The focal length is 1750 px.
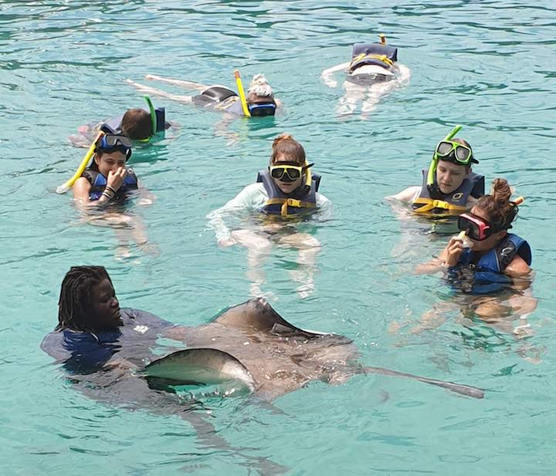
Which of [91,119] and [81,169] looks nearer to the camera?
[81,169]

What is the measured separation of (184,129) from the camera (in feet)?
68.6

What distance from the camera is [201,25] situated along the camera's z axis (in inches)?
1247

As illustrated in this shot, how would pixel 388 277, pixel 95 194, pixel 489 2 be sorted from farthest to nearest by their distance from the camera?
pixel 489 2 → pixel 95 194 → pixel 388 277

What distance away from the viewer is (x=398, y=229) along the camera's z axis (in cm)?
1472

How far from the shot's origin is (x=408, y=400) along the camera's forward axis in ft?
31.8

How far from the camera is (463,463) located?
8.71 meters

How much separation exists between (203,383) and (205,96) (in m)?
13.5

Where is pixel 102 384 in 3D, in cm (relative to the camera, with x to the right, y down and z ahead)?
(-96, 80, 962)

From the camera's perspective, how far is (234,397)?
926 cm

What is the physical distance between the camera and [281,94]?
2346 centimetres

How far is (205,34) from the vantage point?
30212 mm

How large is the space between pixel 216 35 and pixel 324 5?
5.20 meters

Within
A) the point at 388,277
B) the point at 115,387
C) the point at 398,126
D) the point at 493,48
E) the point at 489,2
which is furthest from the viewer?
the point at 489,2

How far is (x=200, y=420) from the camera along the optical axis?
9.21 meters

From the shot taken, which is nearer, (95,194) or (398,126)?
(95,194)

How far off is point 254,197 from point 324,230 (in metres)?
0.66

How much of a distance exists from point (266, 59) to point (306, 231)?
12.6 meters

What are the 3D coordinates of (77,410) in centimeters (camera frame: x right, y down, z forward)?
(-109, 94, 954)

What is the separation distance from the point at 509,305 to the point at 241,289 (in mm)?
2217

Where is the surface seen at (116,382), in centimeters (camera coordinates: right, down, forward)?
(-88, 79, 956)

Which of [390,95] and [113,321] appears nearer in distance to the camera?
[113,321]

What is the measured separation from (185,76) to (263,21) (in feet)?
21.7
